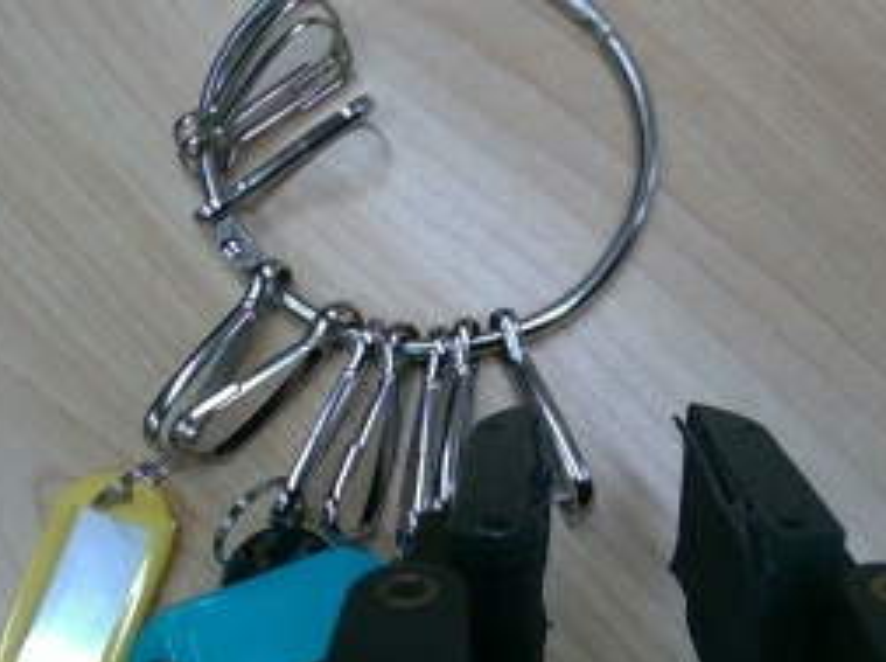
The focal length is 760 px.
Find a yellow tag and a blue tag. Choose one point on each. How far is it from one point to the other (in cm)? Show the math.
Yellow tag: at (103, 551), depth: about 12.7 cm
Blue tag: at (243, 639), depth: about 12.0 cm
Gap in the image plane: about 2.9 cm
Depth gap = 12.7 - 12.0 = 0.7 cm
Distance = sqrt(gap in the image plane^2 + depth gap^2) = sqrt(2.9^2 + 0.7^2) = 3.0 cm
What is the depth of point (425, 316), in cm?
14.0
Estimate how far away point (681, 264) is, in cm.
14.3
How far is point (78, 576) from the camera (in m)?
0.126
